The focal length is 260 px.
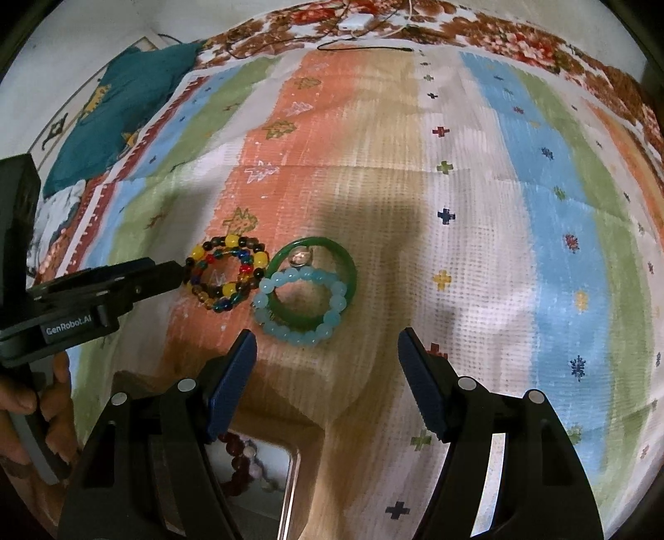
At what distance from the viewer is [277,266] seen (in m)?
0.208

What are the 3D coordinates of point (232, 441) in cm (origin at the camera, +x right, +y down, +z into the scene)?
(-7.5, 12.7, 15.2)

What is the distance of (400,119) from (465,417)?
299mm

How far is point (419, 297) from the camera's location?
0.178 metres

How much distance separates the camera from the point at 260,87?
355 mm

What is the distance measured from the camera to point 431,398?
7.6 centimetres

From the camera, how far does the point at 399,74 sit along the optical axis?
30.8 cm

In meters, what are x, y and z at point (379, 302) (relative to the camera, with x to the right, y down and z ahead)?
(0.035, 0.022, 0.182)

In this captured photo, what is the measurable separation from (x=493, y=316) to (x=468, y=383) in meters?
0.113

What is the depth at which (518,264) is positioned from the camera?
0.168 meters

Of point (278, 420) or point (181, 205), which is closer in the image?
point (278, 420)

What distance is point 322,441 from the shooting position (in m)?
0.148

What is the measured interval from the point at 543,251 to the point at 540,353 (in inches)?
3.48

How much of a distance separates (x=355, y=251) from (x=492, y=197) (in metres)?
0.139

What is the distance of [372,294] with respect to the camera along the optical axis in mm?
186

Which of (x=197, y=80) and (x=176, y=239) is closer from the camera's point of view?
(x=176, y=239)

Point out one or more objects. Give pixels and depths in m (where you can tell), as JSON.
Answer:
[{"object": "bangle", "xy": [345, 258]}, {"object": "tray", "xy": [290, 478], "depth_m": 0.088}, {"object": "teal cloth", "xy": [120, 120]}]

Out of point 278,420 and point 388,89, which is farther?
point 388,89
